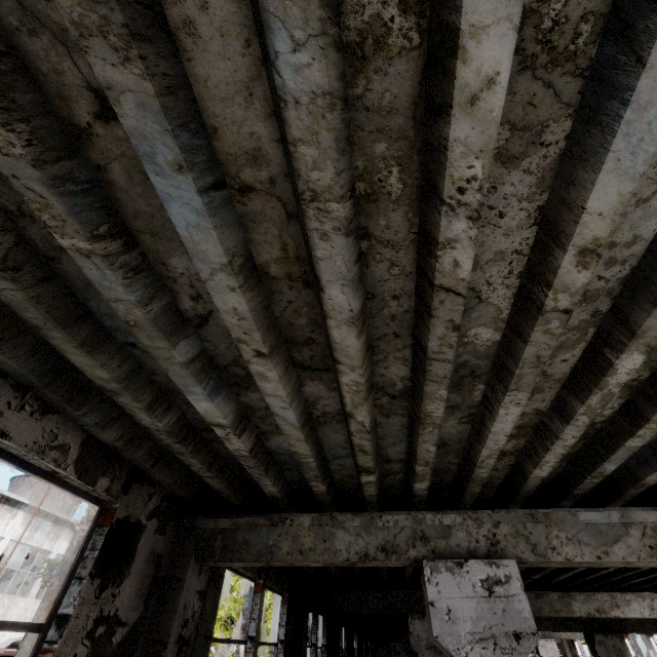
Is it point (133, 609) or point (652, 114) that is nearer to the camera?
point (652, 114)

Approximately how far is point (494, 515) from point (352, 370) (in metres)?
2.52

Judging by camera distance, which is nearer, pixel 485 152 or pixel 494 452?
pixel 485 152

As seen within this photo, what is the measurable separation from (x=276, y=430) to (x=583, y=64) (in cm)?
283

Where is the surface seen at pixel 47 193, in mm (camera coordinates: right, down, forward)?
(-1054, -507, 1233)

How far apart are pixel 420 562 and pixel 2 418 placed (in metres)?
3.57

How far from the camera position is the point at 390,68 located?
42.3 inches

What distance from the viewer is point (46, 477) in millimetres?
2375

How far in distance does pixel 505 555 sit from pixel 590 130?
3.56 meters

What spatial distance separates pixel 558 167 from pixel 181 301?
73.2 inches

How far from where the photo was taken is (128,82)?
3.23 ft

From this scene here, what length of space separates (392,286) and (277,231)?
0.65 metres

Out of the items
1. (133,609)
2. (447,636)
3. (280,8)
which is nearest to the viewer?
(280,8)

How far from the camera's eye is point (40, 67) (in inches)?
43.1

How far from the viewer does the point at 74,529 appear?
25359 mm

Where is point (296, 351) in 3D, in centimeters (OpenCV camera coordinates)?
(-21, 15, 211)

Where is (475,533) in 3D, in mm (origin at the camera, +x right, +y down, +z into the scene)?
(1446, 2010, 3225)

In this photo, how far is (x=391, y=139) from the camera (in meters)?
1.22

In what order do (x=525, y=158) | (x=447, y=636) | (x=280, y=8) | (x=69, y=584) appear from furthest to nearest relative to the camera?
(x=447, y=636), (x=69, y=584), (x=525, y=158), (x=280, y=8)

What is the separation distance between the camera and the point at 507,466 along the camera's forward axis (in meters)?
3.31

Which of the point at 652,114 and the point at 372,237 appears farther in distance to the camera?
the point at 372,237

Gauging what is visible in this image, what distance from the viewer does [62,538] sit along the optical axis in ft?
79.8

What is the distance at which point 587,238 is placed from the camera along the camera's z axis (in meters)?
1.31
